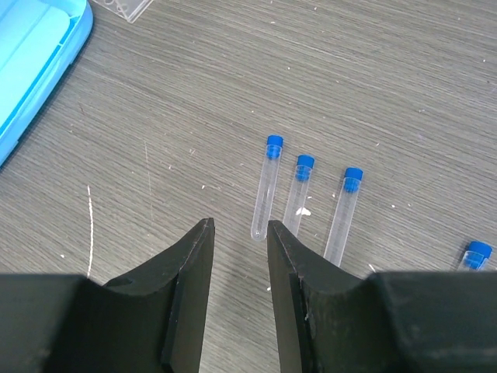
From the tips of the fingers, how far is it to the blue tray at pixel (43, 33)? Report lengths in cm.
My estimate: 30.6 cm.
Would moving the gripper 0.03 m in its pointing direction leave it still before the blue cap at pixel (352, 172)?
yes
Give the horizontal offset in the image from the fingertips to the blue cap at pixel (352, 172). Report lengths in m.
Probably 0.084 m to the right.
